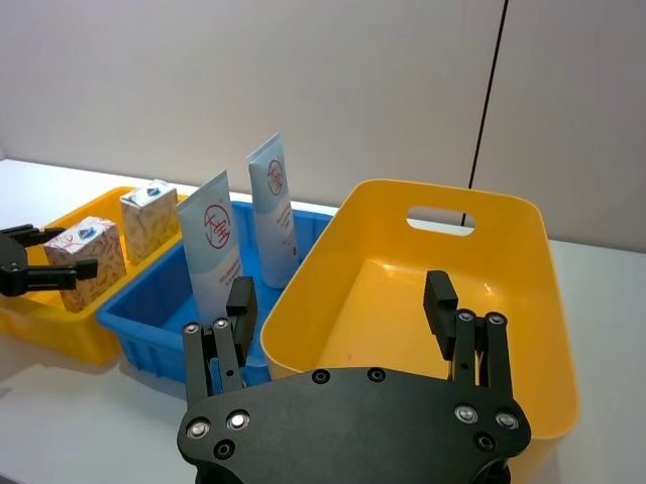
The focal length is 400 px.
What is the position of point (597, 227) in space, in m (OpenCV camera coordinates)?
(0.401, -0.019, 0.578)

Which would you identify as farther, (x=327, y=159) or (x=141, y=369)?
(x=327, y=159)

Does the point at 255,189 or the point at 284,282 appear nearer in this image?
the point at 255,189

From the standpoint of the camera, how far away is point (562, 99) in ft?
1.664

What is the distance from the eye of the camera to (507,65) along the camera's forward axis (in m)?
0.505

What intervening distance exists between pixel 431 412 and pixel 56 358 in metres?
0.404

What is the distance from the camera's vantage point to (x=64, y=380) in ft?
1.185

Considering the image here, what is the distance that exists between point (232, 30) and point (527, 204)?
18.51 inches

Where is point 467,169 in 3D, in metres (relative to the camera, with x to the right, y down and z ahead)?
(0.213, -0.105, 0.588)

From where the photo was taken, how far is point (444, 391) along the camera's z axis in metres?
0.114

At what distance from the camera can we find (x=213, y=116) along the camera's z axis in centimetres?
65.5

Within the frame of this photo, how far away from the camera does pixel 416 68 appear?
1.764 feet

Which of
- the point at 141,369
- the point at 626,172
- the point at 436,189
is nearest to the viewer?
the point at 141,369

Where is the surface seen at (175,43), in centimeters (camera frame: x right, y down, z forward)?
(-23.2, -30.5, 61.0)

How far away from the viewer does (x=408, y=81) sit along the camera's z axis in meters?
0.549

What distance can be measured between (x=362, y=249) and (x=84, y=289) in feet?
1.024

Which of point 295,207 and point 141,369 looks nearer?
point 141,369

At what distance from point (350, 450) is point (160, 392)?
1.015ft

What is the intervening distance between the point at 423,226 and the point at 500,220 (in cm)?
17.6

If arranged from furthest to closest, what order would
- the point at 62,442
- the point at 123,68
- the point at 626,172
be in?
the point at 123,68, the point at 626,172, the point at 62,442

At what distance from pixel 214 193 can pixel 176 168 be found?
46.7 cm

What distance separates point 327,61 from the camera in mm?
564

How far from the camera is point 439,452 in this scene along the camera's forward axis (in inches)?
3.87
